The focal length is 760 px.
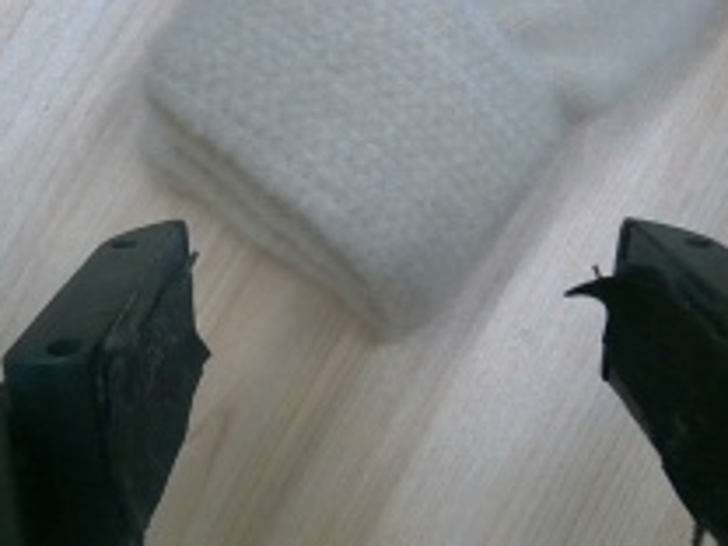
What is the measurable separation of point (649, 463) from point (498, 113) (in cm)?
9.1

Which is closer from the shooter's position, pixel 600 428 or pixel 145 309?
pixel 145 309

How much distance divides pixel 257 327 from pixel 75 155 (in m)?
0.056

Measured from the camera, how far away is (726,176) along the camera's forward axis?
190 mm

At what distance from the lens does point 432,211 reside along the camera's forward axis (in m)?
0.161

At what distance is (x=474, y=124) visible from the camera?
15.7 cm

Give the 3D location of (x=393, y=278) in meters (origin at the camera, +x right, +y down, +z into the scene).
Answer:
(0.006, 0.001, 0.161)

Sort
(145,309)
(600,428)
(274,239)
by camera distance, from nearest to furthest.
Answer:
(145,309) → (274,239) → (600,428)

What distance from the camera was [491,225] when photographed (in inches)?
6.54

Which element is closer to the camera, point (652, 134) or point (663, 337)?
point (663, 337)

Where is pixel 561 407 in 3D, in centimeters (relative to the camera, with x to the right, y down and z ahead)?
(4.7, 3.2, 17.9)

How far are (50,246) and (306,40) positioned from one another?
0.072 m

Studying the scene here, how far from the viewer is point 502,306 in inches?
7.06

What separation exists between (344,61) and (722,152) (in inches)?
3.98

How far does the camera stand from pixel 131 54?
17.3 cm

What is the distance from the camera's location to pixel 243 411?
16.9cm

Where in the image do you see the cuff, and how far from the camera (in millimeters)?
(383,134), 155 millimeters

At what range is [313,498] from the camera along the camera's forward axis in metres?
0.170
